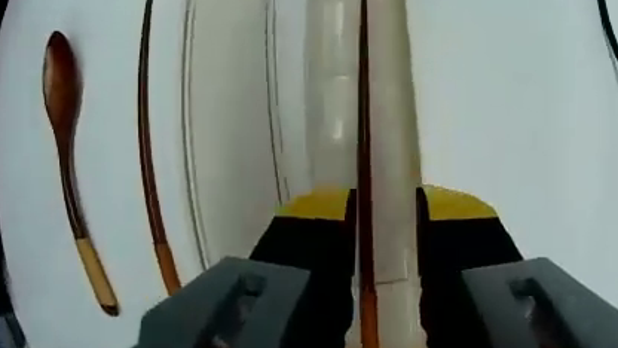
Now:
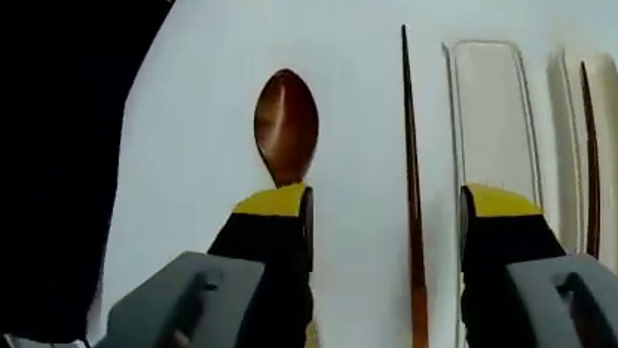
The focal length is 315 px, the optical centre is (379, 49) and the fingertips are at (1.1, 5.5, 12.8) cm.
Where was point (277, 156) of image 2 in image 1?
[54, 120]
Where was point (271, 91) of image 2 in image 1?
[47, 56]
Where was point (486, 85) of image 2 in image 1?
[222, 20]
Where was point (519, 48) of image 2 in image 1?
out of view
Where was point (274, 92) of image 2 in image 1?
[48, 57]
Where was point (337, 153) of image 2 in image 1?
[95, 109]
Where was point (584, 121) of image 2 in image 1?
[355, 54]
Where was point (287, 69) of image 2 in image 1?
[57, 31]
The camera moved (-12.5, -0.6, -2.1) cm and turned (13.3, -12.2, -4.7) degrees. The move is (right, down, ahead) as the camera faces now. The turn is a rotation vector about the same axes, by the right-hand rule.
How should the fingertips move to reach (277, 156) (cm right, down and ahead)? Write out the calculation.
In image 1: (54, 120)
Lens distortion: too large to triangulate
Estimated depth ≈ 16.4 cm
Right of the camera ≈ -5.8 cm
Down from the camera ≈ 6.1 cm
Offset = (right, down, depth) - fingertips = (-5.8, 6.1, 16.4) - (1.1, 5.5, 12.8) = (-6.9, 0.6, 3.6) cm
Would the fingertips close on that exact spot? no
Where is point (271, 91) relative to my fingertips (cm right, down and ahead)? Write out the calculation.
In image 1: (47, 56)
Lens distortion: too large to triangulate
Estimated depth ≈ 17.9 cm
Right of the camera ≈ -6.5 cm
Down from the camera ≈ 2.5 cm
Offset = (right, down, depth) - fingertips = (-6.5, 2.5, 17.9) - (1.1, 5.5, 12.8) = (-7.6, -3.0, 5.1) cm
Would the fingertips close on that exact spot? no
